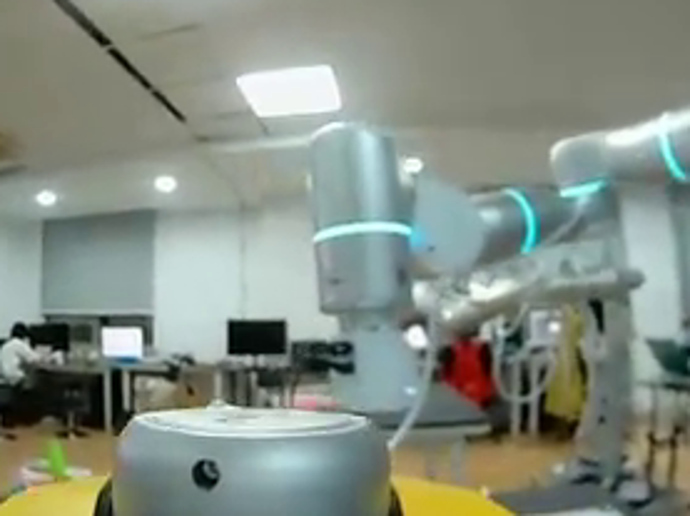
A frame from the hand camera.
Looking at the point at (8,275) and the point at (148,128), the one further back is the point at (8,275).
In camera coordinates, the point at (678,53) has a depth of two hundred eighty-five centimetres.
The distance from the point at (148,128) to the point at (255,21) is one hundred fifty-nine centimetres.
Of the point at (255,21) and the point at (347,175), the camera is farther from the point at (255,21).
Comparing the point at (272,382) and the point at (564,155), the more distant object is the point at (272,382).
In the real scene, the point at (347,175) and the point at (678,53) are separated by three hundred fifty-one centimetres, point to point.
A straight line from the point at (272,382) to the point at (8,275) would be three hundred twenty centimetres long.
